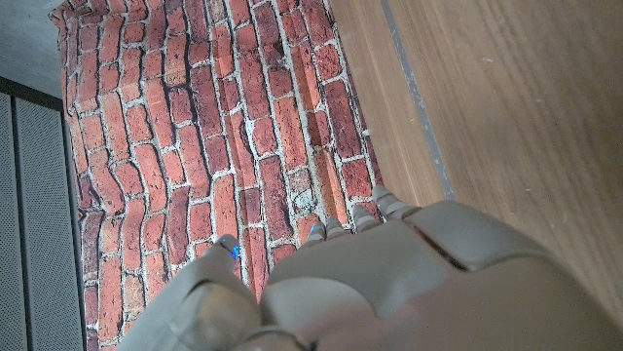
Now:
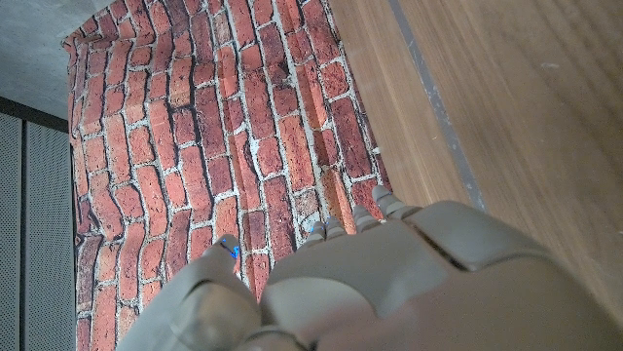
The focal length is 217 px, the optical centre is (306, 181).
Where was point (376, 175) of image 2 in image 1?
[365, 155]
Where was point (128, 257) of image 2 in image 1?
[131, 231]
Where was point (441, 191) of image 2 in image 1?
[417, 168]
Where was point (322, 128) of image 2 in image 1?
[315, 109]
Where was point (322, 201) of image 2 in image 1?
[314, 179]
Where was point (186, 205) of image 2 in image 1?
[184, 182]
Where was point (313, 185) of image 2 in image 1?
[306, 165]
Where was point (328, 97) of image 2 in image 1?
[322, 80]
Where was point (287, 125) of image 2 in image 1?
[282, 106]
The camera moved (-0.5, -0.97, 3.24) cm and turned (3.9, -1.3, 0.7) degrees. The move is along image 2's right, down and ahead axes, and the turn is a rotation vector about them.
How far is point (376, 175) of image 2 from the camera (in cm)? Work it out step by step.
In image 1: (365, 155)
Lens distortion: small
With the camera's turn undone = (365, 155) rotated by (-3.9, 1.3, -0.7) degrees = (370, 169)
Disparity in x = 370 - 376 = -6 px, too small to triangulate
Depth by eye ~ 48.7 cm
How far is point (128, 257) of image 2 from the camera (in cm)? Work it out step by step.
In image 1: (131, 231)
Lens distortion: small
With the camera's turn undone = (131, 231) rotated by (-3.9, 1.3, -0.7) degrees = (137, 248)
Disparity in x = 137 - 128 = 9 px, too small to triangulate
Depth by eye ~ 54.8 cm
